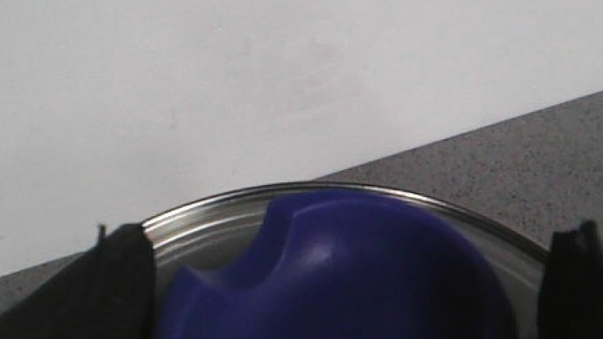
Q1. By how much, and which way, is the glossy blue rounded knob at (361, 320) off to the side of the gripper in centimetres? Tell me briefly.
A1. Best guess: 0.2 centimetres to the right.

Q2. Range to the glossy blue rounded knob at (361, 320) in centimetres? Tell me briefly.
A2. Somewhere near 12.0 centimetres.

Q3. In the camera's picture, would you move the gripper up or down to point at the glossy blue rounded knob at (361, 320)? Answer in a sentence.
A3. Shift down.

